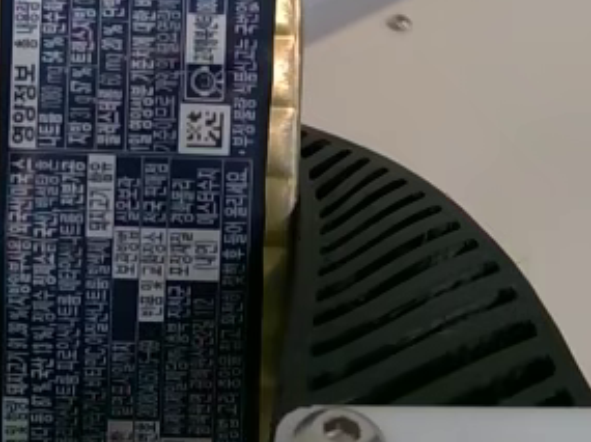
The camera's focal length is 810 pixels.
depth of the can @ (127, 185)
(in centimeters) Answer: 10.4 centimeters.
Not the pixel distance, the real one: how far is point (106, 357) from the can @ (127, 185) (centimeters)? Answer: 2.3 centimeters.
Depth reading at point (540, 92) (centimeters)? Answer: 48.8 centimeters.
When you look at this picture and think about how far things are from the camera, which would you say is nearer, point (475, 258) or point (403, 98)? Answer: Point (475, 258).
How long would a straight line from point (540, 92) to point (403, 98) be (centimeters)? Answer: 7.8 centimeters.
